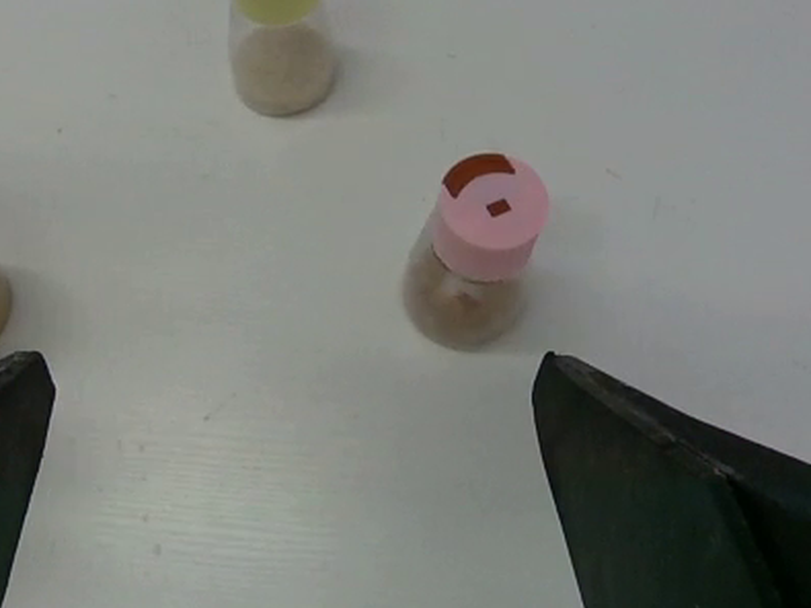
Q: With respect to the gripper, is the pink-capped jar at (479, 251) located on the left or on the right?
A: right
B: left
A: A
Q: Am I, at my fingertips, closer than 62 cm to the yellow-capped jar at (278, 13)?
A: Yes
B: No
A: A
